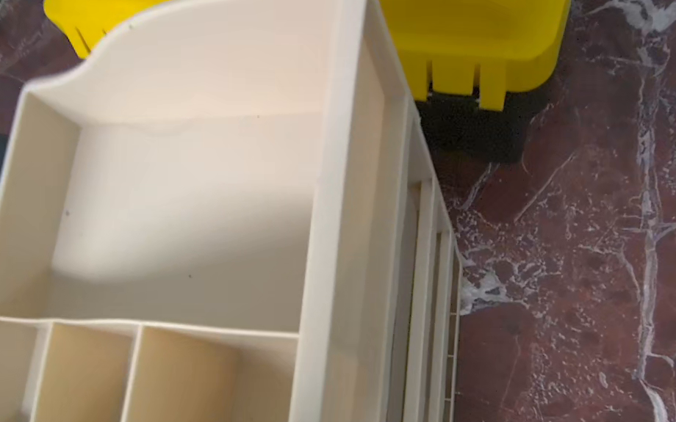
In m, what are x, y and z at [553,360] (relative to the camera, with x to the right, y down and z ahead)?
(0.158, 0.103, 0.345)

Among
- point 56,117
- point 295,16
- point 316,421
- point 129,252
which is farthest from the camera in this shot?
point 56,117

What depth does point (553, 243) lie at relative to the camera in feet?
1.225

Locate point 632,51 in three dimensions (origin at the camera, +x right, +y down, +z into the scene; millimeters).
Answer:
(233, -114, 404)

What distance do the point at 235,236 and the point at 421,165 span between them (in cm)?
7.8

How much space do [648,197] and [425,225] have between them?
0.241 meters

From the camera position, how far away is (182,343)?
154 millimetres

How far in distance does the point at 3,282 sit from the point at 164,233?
0.063 m

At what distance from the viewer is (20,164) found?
0.682 feet

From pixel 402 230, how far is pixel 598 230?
266mm

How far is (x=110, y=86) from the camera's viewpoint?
0.657 ft

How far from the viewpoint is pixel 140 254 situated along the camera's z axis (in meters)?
0.200

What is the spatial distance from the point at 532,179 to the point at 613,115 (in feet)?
0.248

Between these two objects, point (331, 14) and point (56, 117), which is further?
point (56, 117)

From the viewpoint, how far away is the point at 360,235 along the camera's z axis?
133mm

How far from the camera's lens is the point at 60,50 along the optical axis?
62.7 centimetres

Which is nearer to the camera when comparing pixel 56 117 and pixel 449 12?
pixel 56 117

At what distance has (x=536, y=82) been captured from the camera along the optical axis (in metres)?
0.272

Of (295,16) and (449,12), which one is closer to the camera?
(295,16)

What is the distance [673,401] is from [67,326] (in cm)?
36.1

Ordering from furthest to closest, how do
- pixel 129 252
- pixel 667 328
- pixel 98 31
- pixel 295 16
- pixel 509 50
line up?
pixel 98 31 → pixel 667 328 → pixel 509 50 → pixel 129 252 → pixel 295 16

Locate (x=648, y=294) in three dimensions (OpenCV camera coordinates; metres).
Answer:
(0.222, 0.057, 0.341)

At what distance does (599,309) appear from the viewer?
0.347 meters
